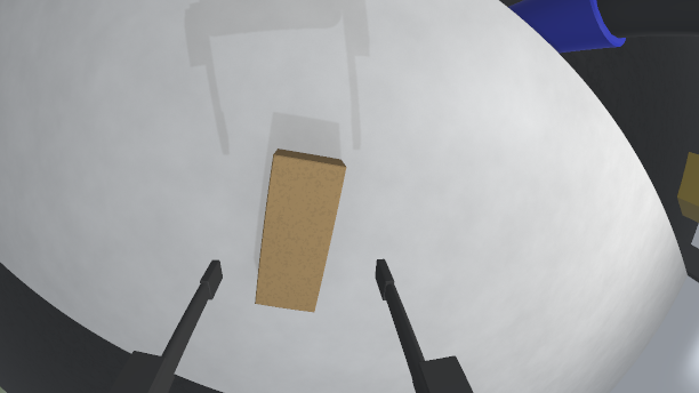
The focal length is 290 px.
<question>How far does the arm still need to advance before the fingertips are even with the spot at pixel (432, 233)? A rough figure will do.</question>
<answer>about 7 centimetres</answer>
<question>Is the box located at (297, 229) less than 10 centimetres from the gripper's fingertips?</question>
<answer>yes</answer>
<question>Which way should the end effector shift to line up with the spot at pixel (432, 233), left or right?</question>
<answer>right</answer>
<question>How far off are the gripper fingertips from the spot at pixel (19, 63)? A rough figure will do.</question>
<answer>about 37 centimetres</answer>
